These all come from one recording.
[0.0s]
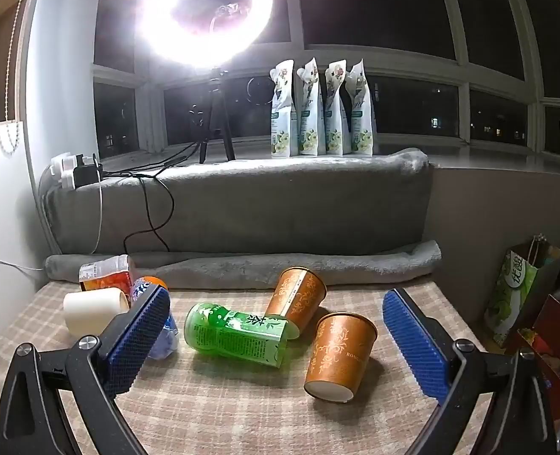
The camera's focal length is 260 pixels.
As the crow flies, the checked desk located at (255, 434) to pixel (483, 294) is 25.4 in.
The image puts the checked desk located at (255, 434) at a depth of 7.7 in.
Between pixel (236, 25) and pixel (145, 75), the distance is 32.6 in.
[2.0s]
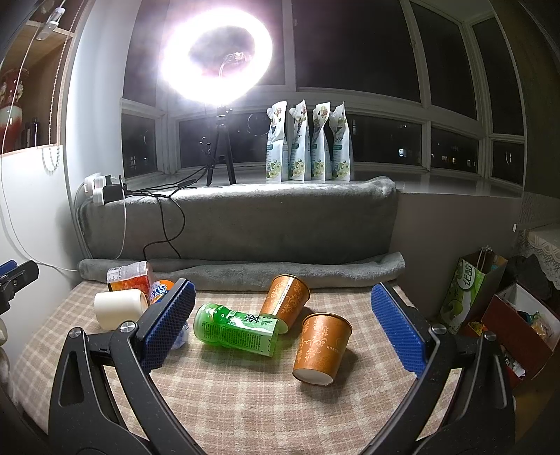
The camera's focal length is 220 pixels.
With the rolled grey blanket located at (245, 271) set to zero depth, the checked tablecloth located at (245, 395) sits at -8.7 in.
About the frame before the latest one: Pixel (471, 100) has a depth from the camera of 39.4 in.
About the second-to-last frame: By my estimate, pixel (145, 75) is 38.0 in from the camera.
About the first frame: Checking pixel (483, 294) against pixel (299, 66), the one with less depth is pixel (483, 294).
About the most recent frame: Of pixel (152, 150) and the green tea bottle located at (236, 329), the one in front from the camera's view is the green tea bottle located at (236, 329).
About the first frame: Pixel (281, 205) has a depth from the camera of 17.1 in.
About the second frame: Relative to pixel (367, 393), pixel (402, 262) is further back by 8.1 in.
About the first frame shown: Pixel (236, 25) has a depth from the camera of 16.3 in.
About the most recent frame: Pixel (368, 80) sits 39.9 in from the camera.
